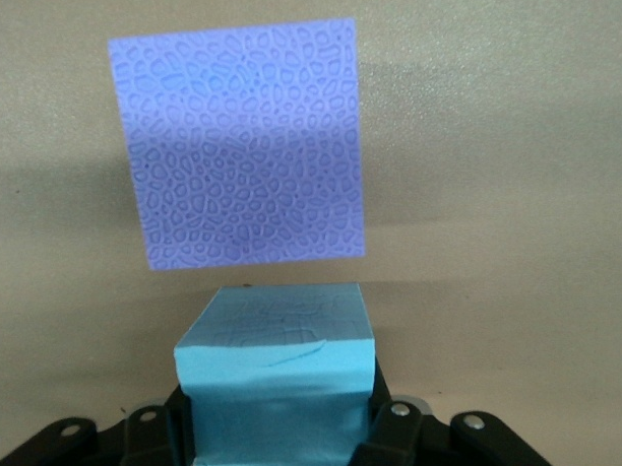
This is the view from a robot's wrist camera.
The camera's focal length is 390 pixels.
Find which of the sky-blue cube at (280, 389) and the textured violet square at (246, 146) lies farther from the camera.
the sky-blue cube
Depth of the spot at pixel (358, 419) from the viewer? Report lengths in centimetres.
about 12.3 centimetres
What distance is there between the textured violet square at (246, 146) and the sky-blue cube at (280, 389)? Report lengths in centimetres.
about 7.3 centimetres
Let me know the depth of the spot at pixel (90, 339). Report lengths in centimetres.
about 18.0 centimetres
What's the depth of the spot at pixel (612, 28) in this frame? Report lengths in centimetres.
about 14.4 centimetres
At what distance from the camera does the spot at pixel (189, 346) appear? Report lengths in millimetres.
about 119 millimetres
